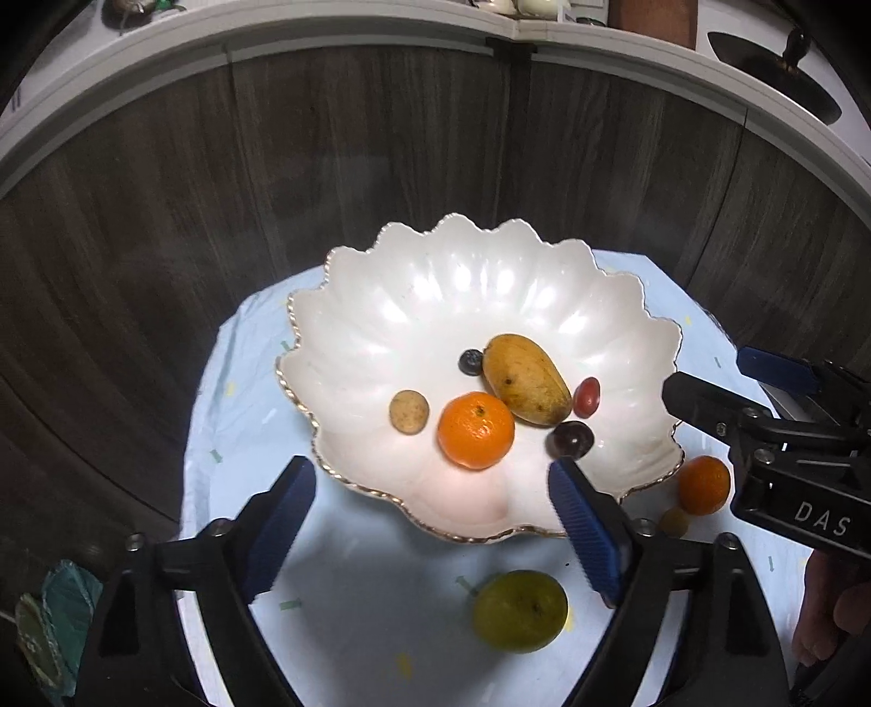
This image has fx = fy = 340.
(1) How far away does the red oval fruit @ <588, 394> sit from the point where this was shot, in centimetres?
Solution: Looks like 22.3 cm.
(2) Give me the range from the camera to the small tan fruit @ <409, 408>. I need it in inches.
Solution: The camera is 8.0 in from the small tan fruit @ <409, 408>.
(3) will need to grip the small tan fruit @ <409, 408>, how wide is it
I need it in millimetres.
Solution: The small tan fruit @ <409, 408>: about 25 mm.
